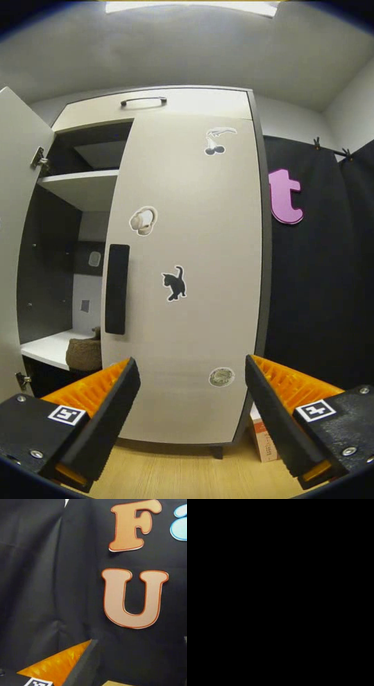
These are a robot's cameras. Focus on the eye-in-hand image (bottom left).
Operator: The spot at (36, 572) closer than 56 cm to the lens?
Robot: No
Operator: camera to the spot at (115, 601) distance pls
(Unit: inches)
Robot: About 35.9 in
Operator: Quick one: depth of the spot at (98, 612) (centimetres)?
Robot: About 97.6 cm
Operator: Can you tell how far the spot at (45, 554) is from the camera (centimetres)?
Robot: About 92.5 cm
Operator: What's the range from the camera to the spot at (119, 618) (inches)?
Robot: About 35.8 in
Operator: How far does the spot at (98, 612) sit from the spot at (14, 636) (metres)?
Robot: About 0.464 m
